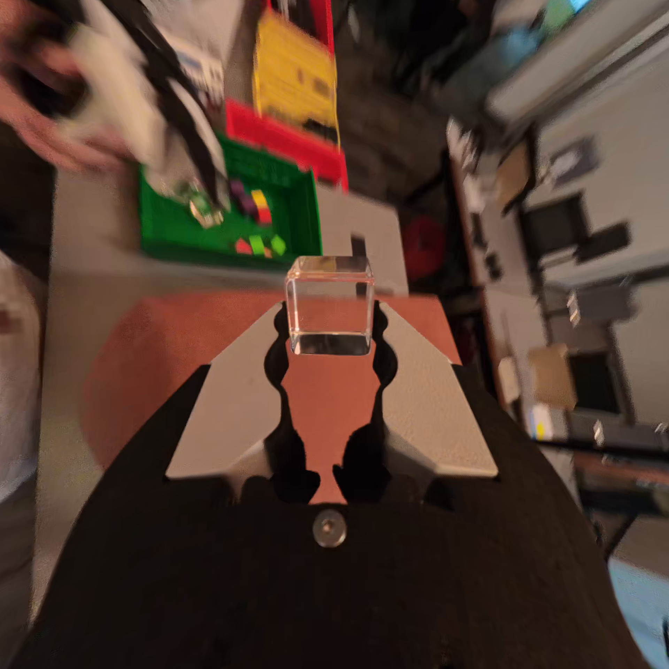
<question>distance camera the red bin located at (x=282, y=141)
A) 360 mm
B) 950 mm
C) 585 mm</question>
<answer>B</answer>
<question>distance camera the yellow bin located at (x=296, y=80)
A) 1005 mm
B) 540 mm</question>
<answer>A</answer>
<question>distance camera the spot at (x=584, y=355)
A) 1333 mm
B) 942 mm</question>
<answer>A</answer>
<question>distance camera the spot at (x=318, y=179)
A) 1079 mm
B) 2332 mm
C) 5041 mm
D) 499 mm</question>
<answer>A</answer>
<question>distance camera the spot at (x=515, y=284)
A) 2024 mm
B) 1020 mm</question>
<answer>A</answer>
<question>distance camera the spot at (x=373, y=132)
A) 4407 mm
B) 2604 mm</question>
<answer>B</answer>
